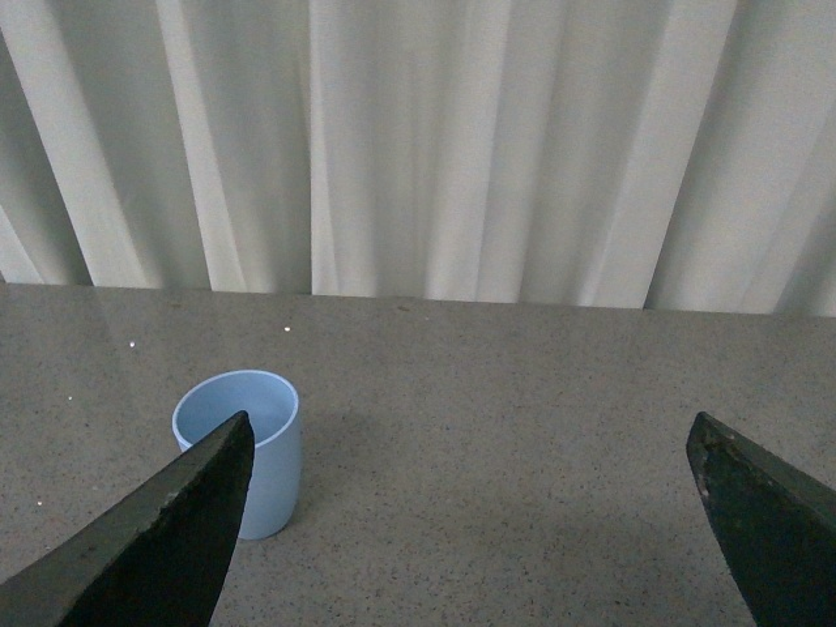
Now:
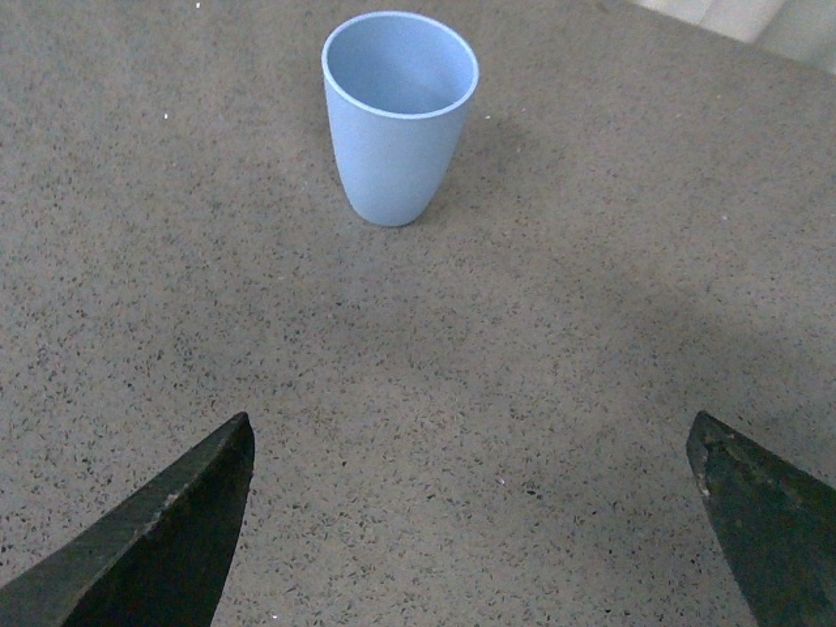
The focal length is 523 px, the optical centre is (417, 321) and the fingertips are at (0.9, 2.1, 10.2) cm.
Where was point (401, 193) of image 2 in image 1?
[267, 506]
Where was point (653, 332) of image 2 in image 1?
[518, 550]
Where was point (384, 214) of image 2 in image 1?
[257, 529]
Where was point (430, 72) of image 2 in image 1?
[268, 404]
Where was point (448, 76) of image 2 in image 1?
[280, 401]
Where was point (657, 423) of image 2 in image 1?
out of view
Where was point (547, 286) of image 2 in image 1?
[417, 542]
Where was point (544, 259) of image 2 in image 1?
[408, 519]
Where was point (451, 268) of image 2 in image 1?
[328, 556]
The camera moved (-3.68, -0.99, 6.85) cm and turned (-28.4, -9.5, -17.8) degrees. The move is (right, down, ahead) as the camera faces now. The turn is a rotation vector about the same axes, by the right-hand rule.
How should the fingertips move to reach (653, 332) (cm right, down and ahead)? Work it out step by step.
In image 1: (518, 550)
Lens distortion: small
Without the rotation = (518, 550) rotated by (28.4, 9.5, 17.8) degrees = (565, 315)
Shift in x = 565 - 653 = -88 px
Pixels from centre = 565 - 417 = 148 px
Depth = (focal length * move right - pixels from centre * move ahead) / shift = (523 * (-3.68) - 148 * 6.85) / (-88) = (-1924.64 - 1013.8) / (-88) = -2938.44 / (-88) = 33.4 cm
Right of the camera = (x - centre x) * depth / focal length = (653 - 417) * 33.4 / 523 = 15.1 cm
Down from the camera = (y - centre y) * depth / focal length = (332 - 321) * 33.4 / 523 = 0.7 cm
Offset = (right, down, depth) - fingertips = (15.1, 0.7, 33.4) - (0.9, 2.1, 10.2) = (14.2, -1.4, 23.2) cm
If I closed now, would that point be between the fingertips? no
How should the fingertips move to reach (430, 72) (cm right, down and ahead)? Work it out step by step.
In image 1: (268, 404)
Lens distortion: small
Without the rotation = (268, 404) rotated by (28.4, 9.5, 17.8) degrees = (375, 103)
Shift in x = 375 - 430 = -55 px
Pixels from centre = 375 - 417 = -42 px
Depth = (focal length * move right - pixels from centre * move ahead) / shift = (523 * (-3.68) - (-42) * 6.85) / (-55) = (-1924.64 - (-287.7)) / (-55) = -1636.94 / (-55) = 29.8 cm
Right of the camera = (x - centre x) * depth / focal length = (430 - 417) * 29.8 / 523 = 0.7 cm
Down from the camera = (y - centre y) * depth / focal length = (72 - 321) * 29.8 / 523 = -14.2 cm
Offset = (right, down, depth) - fingertips = (0.7, -14.2, 29.8) - (0.9, 2.1, 10.2) = (-0.2, -16.3, 19.6) cm
If I closed now, would that point be between the fingertips? no
